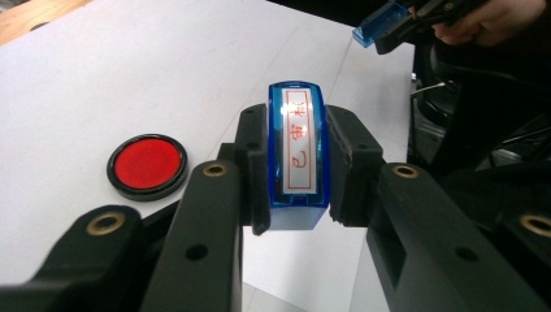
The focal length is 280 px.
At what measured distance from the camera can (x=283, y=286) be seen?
0.219 m

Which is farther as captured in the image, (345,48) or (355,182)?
(345,48)

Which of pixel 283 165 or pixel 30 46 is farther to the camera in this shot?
pixel 30 46

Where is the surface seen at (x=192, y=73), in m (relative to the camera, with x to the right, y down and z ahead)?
(-0.105, -0.105, 0.358)

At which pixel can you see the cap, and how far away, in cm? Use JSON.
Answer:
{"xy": [380, 22], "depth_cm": 28.3}

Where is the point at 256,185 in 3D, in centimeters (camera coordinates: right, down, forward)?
(-0.6, 0.9, 8.7)

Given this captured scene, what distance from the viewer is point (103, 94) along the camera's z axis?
12.44 inches

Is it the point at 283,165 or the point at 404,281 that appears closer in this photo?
the point at 404,281

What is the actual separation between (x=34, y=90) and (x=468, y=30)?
465mm

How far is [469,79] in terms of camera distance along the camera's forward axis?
322 millimetres

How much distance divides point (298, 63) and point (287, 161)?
0.341 metres

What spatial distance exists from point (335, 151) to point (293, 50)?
14.38 inches

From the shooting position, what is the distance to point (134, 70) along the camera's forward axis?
346 mm

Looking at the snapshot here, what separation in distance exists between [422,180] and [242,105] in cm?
28.0

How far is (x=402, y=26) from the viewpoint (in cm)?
26.9

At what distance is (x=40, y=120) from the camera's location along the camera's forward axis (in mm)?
282

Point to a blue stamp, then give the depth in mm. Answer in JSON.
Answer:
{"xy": [298, 156], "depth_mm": 95}

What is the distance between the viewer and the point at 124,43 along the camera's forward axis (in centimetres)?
37.6

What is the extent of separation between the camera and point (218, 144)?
0.967 feet
